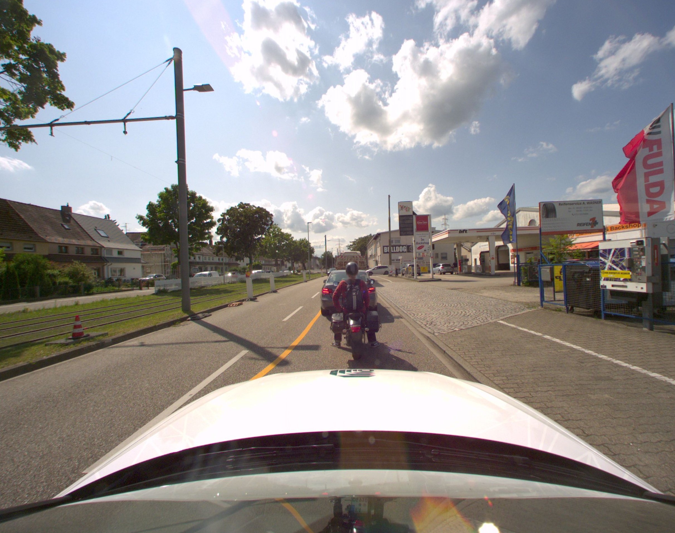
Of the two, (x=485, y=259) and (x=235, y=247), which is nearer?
(x=485, y=259)

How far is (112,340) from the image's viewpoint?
6596 millimetres

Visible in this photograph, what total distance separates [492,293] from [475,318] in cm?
607

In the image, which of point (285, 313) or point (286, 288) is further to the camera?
point (286, 288)

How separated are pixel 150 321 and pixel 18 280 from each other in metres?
20.3

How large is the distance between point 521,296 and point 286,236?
172ft

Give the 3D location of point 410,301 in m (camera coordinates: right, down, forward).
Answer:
(3.08, 1.44, 11.19)

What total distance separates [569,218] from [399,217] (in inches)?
703

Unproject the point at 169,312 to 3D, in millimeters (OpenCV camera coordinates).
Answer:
(-6671, 1814, 11060)

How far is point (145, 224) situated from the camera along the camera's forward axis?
78.7 feet

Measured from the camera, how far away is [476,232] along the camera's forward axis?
2773 cm

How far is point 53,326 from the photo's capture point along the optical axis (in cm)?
887

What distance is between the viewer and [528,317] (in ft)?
21.7

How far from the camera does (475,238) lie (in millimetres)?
32114

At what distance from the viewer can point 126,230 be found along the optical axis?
52504 mm

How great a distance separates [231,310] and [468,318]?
888 cm

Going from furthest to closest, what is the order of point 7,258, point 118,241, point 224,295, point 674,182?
1. point 118,241
2. point 7,258
3. point 224,295
4. point 674,182

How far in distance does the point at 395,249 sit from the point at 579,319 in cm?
4384

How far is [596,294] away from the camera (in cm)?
638

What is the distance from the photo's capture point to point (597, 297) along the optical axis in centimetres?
626

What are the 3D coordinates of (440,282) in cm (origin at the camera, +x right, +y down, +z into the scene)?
(823, 125, 2121)

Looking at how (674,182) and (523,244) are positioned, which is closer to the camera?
(674,182)

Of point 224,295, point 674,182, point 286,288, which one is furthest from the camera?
point 286,288
